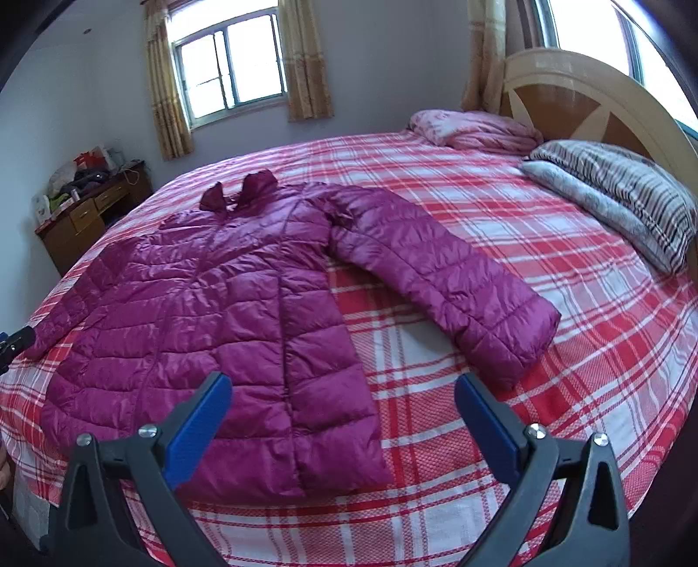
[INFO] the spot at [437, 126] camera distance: 87.1 cm
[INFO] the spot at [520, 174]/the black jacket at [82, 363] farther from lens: Black jacket not visible
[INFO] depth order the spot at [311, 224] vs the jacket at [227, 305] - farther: The spot at [311, 224]
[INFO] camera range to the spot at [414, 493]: 14.8 cm
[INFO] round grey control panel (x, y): Round grey control panel not visible
